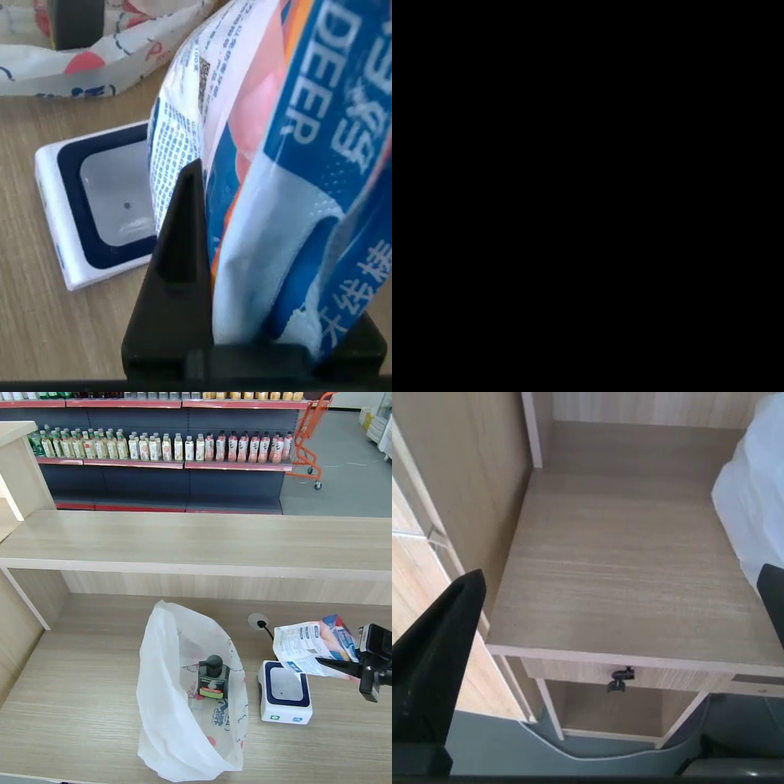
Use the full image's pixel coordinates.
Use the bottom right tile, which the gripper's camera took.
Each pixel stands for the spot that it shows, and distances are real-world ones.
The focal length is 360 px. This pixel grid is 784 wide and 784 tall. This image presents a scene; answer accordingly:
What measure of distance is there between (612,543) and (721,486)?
0.166 meters

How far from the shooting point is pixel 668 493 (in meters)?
0.535

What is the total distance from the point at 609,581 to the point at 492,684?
0.384m

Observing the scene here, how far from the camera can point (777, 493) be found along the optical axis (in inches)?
15.37

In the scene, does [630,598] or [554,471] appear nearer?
[630,598]

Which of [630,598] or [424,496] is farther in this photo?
[630,598]

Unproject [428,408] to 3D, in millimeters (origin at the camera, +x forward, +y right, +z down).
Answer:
(298, -134, -150)

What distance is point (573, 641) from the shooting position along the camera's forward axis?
39.2 cm

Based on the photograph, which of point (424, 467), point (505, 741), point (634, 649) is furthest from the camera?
point (505, 741)

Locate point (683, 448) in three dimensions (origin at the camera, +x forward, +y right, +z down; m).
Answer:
(0.601, 0.159, -0.232)

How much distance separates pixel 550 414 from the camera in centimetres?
59.6

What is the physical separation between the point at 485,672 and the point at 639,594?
1.181ft

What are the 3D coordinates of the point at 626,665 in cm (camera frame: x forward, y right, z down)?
(41.8, 4.5, 9.2)

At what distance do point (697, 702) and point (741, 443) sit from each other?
15.86 inches

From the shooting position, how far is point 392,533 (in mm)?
342

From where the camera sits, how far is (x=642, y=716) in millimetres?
891

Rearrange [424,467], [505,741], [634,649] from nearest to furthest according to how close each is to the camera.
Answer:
1. [424,467]
2. [634,649]
3. [505,741]

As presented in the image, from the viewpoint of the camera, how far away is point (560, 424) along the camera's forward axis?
634 millimetres

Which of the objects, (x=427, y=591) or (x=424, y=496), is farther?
(x=427, y=591)

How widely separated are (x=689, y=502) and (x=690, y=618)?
19.8cm

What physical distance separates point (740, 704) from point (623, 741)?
0.362 meters

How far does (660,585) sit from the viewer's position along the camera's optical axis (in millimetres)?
436

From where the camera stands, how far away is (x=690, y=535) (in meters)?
0.487
